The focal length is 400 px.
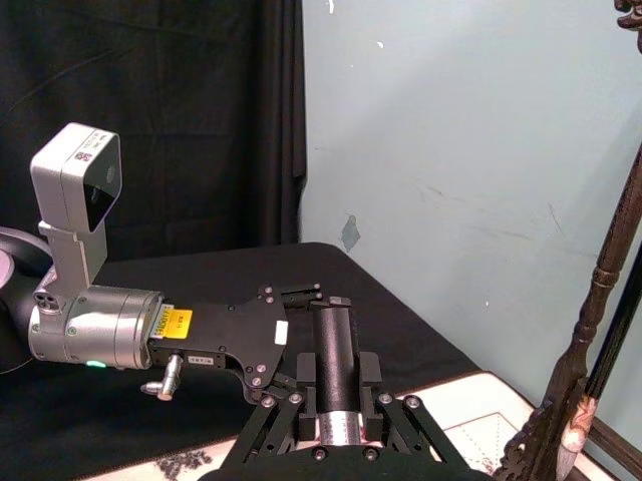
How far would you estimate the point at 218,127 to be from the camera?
0.899m

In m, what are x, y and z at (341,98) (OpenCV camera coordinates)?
(0.044, -0.271, 0.752)

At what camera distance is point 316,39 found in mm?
825

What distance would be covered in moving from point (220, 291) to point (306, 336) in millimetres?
183

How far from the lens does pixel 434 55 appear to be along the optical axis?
50.7 centimetres

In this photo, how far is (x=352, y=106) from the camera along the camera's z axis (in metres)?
0.715

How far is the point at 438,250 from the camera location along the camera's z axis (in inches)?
21.24

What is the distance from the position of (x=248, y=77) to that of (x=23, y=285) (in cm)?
74.5

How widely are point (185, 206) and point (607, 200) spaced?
81.4cm

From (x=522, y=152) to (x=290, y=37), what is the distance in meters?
0.618

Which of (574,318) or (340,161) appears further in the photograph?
(340,161)

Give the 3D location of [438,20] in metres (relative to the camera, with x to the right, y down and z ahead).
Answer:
(0.152, -0.278, 0.494)

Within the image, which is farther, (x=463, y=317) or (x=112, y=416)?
(x=463, y=317)

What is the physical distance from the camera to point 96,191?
197mm

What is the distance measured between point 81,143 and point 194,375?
0.315 meters

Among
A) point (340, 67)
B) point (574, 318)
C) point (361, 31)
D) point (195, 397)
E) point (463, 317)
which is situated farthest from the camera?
point (340, 67)

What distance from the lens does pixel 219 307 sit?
30.5 centimetres

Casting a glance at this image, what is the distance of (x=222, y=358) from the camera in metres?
0.281

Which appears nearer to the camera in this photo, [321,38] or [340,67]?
[340,67]

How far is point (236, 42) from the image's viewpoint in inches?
33.66

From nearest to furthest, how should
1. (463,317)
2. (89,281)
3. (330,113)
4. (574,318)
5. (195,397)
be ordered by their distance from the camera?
(89,281) → (574,318) → (195,397) → (463,317) → (330,113)

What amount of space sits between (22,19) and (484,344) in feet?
2.932

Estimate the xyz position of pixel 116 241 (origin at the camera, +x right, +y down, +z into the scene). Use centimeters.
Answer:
(-44.9, 0.1, 87.5)
